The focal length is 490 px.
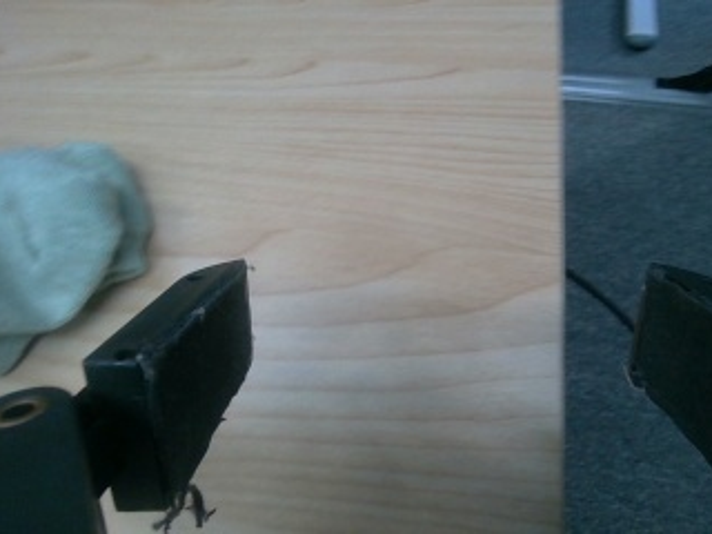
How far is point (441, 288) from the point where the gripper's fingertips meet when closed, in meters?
0.03

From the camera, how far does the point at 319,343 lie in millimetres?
139

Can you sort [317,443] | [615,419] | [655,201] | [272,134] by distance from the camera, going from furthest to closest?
[655,201] → [615,419] → [272,134] → [317,443]

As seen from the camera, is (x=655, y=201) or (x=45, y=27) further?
(x=655, y=201)

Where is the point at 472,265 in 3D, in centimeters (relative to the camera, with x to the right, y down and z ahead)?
(3.6, 0.0, 14.8)

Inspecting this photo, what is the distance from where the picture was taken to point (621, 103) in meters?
1.08

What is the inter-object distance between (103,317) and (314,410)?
0.07m

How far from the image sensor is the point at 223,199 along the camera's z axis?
178 mm

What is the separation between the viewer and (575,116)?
1069 millimetres

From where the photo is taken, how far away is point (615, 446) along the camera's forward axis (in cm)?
72.6

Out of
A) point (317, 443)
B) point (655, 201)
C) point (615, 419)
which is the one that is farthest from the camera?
point (655, 201)

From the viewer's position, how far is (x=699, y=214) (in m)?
0.88

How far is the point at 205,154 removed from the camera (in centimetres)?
19.3

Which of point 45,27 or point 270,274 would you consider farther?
point 45,27

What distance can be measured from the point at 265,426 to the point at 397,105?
13.5 centimetres

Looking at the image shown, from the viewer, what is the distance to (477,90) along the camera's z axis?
0.20m

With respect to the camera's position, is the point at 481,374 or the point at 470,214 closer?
the point at 481,374

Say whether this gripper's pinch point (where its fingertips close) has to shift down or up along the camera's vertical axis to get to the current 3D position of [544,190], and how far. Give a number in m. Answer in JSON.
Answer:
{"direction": "up", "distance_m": 0.033}

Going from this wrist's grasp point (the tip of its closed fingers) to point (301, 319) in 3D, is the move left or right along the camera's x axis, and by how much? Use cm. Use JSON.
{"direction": "left", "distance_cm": 3.3}

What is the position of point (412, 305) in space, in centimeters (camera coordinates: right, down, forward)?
(1.7, 1.2, 14.2)

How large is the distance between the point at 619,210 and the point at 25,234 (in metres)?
0.98

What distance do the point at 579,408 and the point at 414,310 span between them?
0.75m

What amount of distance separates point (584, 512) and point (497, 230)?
2.351 ft

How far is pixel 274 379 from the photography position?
135mm

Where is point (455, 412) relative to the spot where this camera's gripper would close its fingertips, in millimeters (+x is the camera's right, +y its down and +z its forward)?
(8, 31, 11)

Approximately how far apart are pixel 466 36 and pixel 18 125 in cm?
20.2

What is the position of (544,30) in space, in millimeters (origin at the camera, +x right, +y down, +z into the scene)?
(88, -111, 219)
